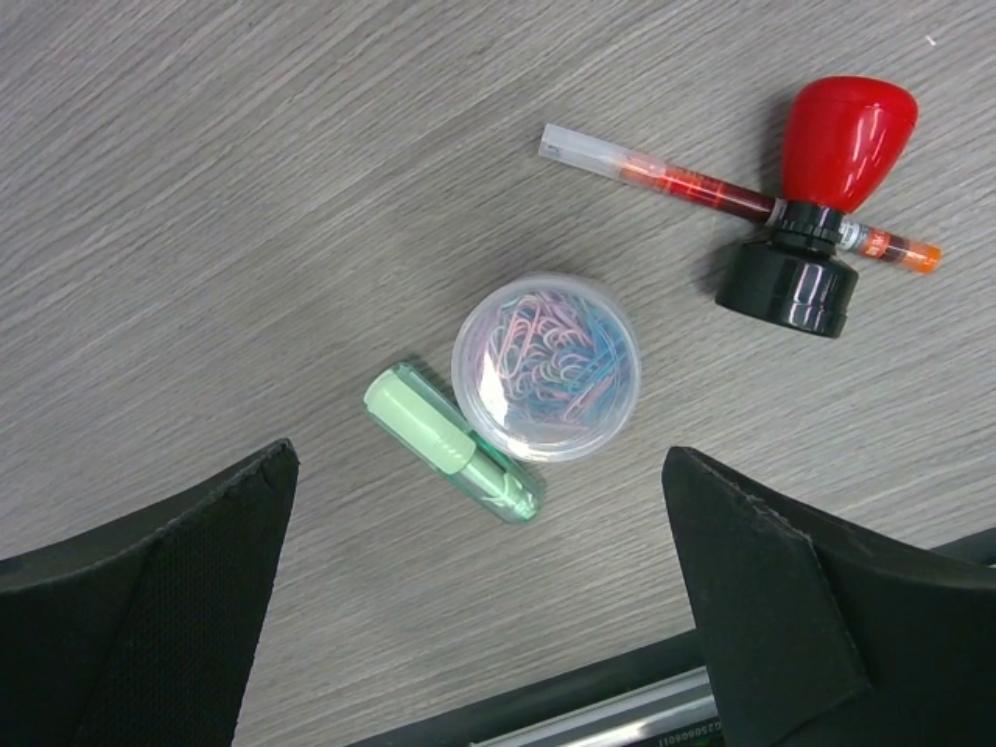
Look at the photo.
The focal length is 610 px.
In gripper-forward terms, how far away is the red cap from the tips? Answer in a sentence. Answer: Counting only the direction the gripper points, the red cap is ahead of the jaw tips by 8.8 centimeters.
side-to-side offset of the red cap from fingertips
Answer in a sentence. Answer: The sideways correction needed to align the end effector with the red cap is 10.8 centimeters right.
